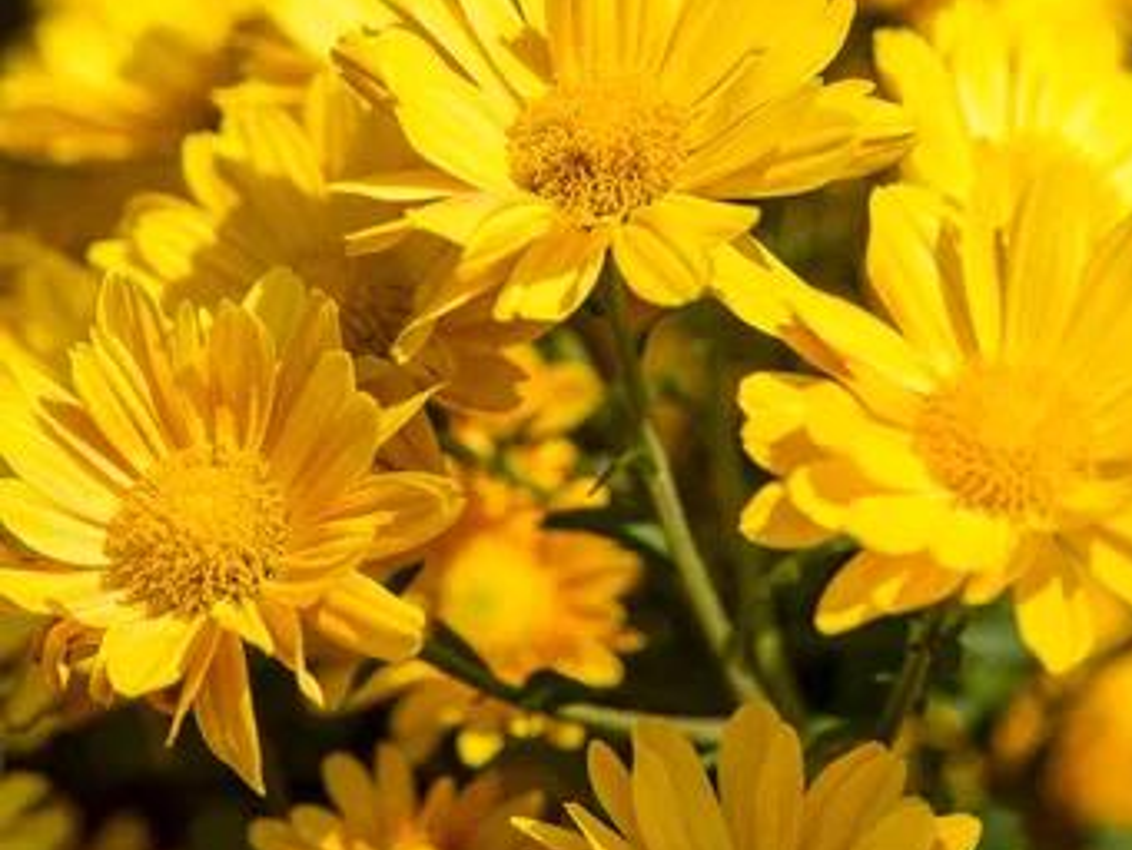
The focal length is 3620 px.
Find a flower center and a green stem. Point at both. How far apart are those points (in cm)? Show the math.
Flower center: at (197, 532), depth ≈ 31.8 cm
Green stem: at (675, 509), depth ≈ 33.3 cm
Offset across the image ≈ 4.2 cm
Depth offset = 33.3 - 31.8 = 1.5 cm
Distance = √(offset across the image² + depth offset²) = √(4.2² + 1.5²) = 4.5 cm
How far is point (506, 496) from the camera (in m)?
0.359
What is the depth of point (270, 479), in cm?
32.0
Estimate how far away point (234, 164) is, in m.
0.346
